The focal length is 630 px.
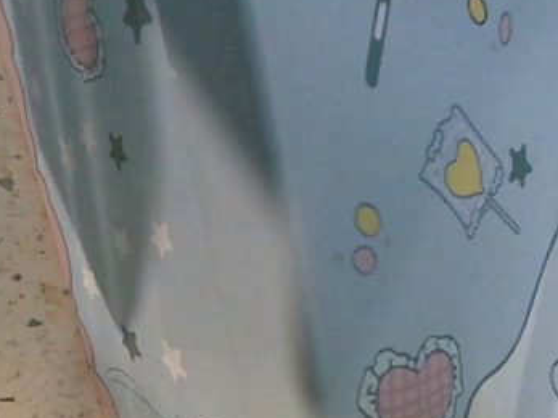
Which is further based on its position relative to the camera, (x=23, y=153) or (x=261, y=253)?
(x=23, y=153)

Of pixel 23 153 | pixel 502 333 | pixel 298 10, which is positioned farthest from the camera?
pixel 23 153

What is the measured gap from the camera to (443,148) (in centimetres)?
7.4

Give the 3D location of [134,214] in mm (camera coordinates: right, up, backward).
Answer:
(-20, -1, -86)

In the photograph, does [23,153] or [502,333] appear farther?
[23,153]

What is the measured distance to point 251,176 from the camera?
64 mm

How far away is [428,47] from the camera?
0.07 m

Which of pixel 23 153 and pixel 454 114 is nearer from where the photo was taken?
pixel 454 114

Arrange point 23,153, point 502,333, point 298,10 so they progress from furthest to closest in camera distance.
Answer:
point 23,153 → point 502,333 → point 298,10

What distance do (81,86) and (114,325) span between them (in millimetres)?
40

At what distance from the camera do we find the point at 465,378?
79 millimetres

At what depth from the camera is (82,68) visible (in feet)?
0.29

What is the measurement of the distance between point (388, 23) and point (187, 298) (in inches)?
1.61

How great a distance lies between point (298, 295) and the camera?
2.52 inches

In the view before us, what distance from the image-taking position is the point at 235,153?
6.5 cm

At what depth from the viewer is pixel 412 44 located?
0.230ft

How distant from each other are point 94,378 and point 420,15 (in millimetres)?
93

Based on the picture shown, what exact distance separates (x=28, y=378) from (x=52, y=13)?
0.07 m

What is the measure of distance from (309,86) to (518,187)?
3.7 cm

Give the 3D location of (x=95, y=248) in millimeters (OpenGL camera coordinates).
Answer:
(-30, -7, -103)

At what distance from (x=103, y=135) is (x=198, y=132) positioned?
25 millimetres

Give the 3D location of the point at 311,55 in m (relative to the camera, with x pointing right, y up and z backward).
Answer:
(0.003, 0.015, -0.062)

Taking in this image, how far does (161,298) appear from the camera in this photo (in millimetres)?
87
